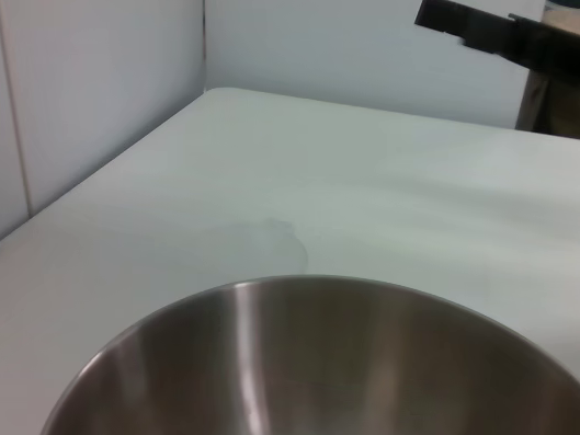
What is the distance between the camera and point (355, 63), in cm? about 81.4 cm
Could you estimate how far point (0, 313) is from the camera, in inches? about 17.3 in
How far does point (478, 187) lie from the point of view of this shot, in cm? about 63.9 cm
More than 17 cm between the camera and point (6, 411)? yes
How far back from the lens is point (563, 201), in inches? about 24.6 in
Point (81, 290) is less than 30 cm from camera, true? no
